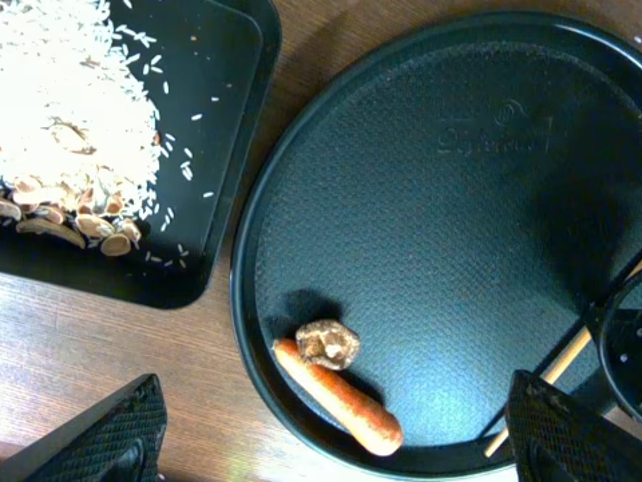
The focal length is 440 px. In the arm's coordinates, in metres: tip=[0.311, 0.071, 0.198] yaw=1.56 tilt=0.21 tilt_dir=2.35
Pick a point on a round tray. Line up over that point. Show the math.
Round tray: at (486, 169)
Spot straight below the gripper: (291, 199)
Offset right in the picture ≈ 0.137 m
Offset up in the picture ≈ 0.018 m
Picture right, in the arm's axes = (cos(yaw), sin(yaw)) = (cos(1.56), sin(1.56)) = (0.011, 1.000)
Picture up, in the arm's axes = (-sin(yaw), cos(yaw)) = (-1.000, 0.011)
Move = offset right × picture right + offset up × picture up = 0.137 × (0.011, 1.000) + 0.018 × (-1.000, 0.011) = (-0.016, 0.137) m
Target = tip + move = (0.311, 0.071) + (-0.016, 0.137) = (0.295, 0.208) m
Distance to move = √((-0.016)² + 0.137²) = 0.138 m
Lined up to begin with (within 0.02 m)? 0.138 ≥ 0.02, so no
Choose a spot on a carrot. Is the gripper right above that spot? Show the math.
Carrot: at (360, 414)
Spot straight below the gripper: (291, 199)
Offset right in the picture ≈ 0.048 m
Offset up in the picture ≈ -0.163 m
Picture right, in the arm's axes = (cos(yaw), sin(yaw)) = (cos(1.56), sin(1.56)) = (0.011, 1.000)
Picture up, in the arm's axes = (-sin(yaw), cos(yaw)) = (-1.000, 0.011)
Move = offset right × picture right + offset up × picture up = 0.048 × (0.011, 1.000) + (-0.163) × (-1.000, 0.011) = (0.164, 0.046) m
Target = tip + move = (0.311, 0.071) + (0.164, 0.046) = (0.475, 0.117) m
Distance to move = √(0.164² + 0.046²) = 0.170 m
Lined up (within 0.02 m)? 0.170 ≥ 0.02, so no
